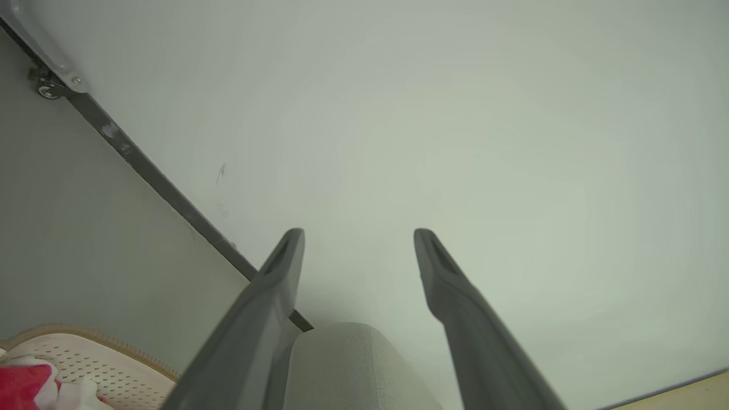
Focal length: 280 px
Tell me how far into the scene the spot at (595, 117) sits, measured from the camera.
Answer:
0.640 meters
Check whether the basket at (91, 356) lies at a greater depth than the spot at (94, 305). (Y/N)
Answer:
N
Kindly provide the distance between the spot at (649, 327) and the basket at (91, 356).
Answer:
1.800 meters
depth from camera for the spot at (150, 390)
Answer:
0.394 meters
